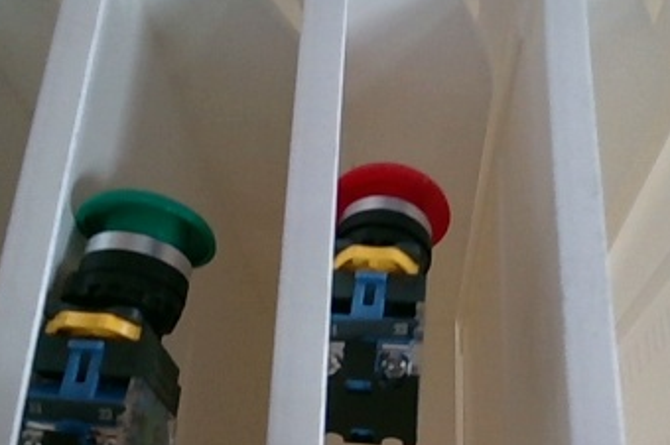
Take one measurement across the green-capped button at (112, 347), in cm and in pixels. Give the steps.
Actual size ≈ 3.4 cm
Edges: (40, 332), (175, 361)
Apparent size = √((175 − 40)² + (361 − 332)²) = 138 px
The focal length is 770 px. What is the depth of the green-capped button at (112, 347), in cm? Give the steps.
Distance = focal length × actual size / apparent size = 770 × 3.4 / 138 = 19.0 cm
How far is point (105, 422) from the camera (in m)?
0.175
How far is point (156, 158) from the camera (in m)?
0.259
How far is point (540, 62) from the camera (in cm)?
21.6
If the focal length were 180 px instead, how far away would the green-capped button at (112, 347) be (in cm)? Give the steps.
Distance = focal length × actual size / apparent size = 180 × 3.4 / 138 = 4.4 cm
